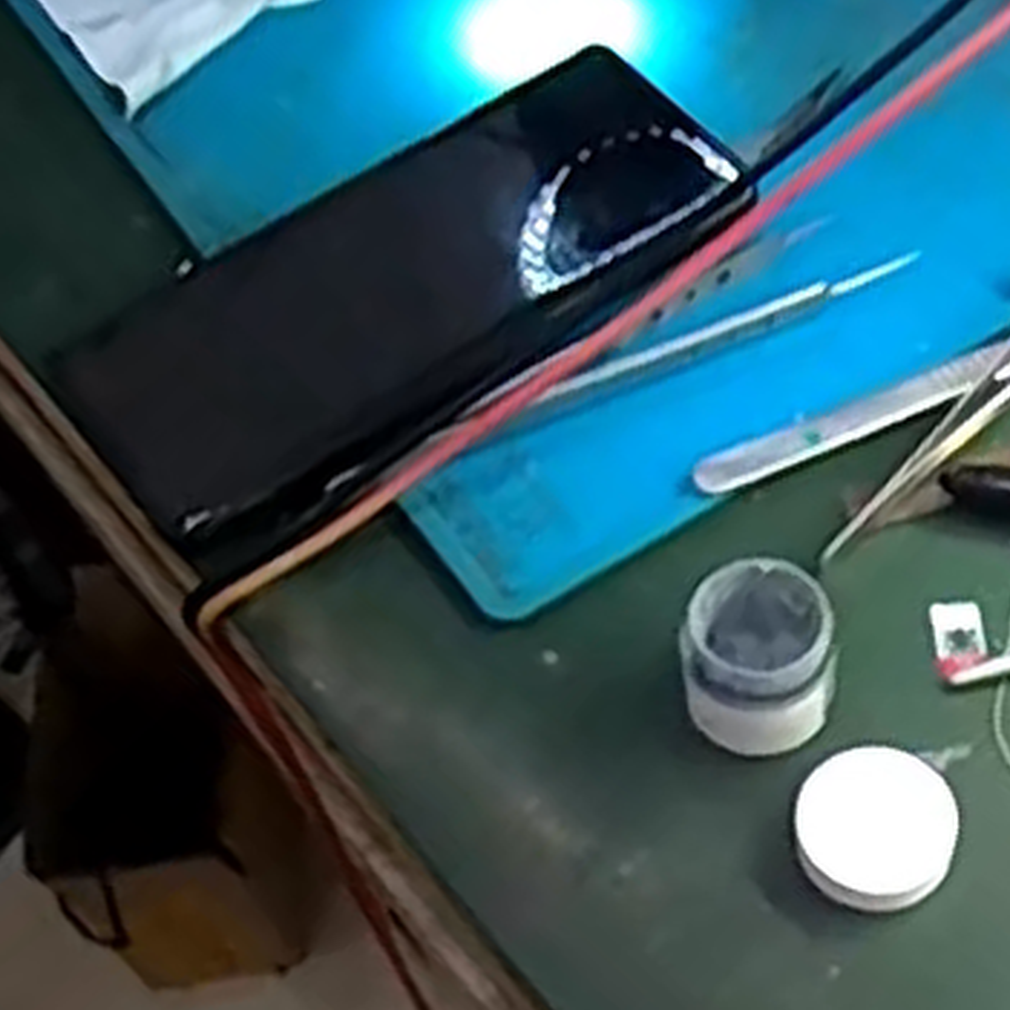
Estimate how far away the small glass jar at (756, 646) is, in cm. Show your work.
Opposite edges: (757, 556), (757, 759)
Actual size across the view ~ 4.2 cm
Size in the image = 759 - 556 = 203 px
Focal length ~ 1630 px
Depth = focal length * actual size / size in the image = 1630 * 4.2 / 203 = 33.7 cm
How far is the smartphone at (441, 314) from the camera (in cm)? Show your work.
Opposite edges: (118, 480), (683, 112)
Actual size across the view ~ 16.8 cm
Size in the image = sqrt((683 - 118)**2 + (480 - 112)**2) = 674 px
Depth = focal length * actual size / size in the image = 1630 * 16.8 / 674 = 40.6 cm
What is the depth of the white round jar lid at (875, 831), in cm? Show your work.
Opposite edges: (790, 829), (960, 829)
Actual size across the view ~ 3.4 cm
Size in the image = 960 - 790 = 170 px
Depth = focal length * actual size / size in the image = 1630 * 3.4 / 170 = 32.6 cm
